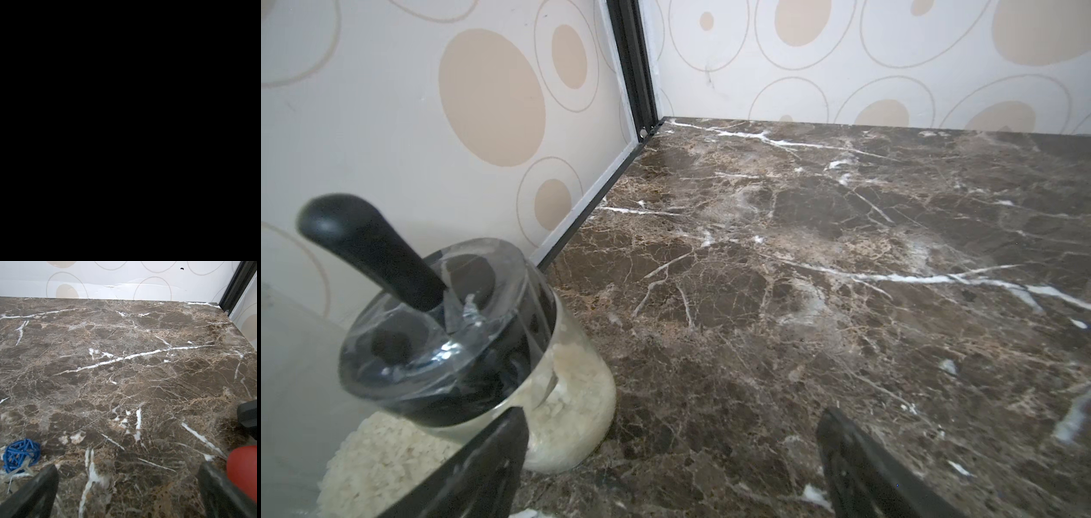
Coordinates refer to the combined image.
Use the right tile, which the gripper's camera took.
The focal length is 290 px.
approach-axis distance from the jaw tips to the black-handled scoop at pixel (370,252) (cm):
0.8
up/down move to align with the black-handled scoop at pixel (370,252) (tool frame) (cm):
up 5.4
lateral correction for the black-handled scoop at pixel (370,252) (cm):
left 8.1
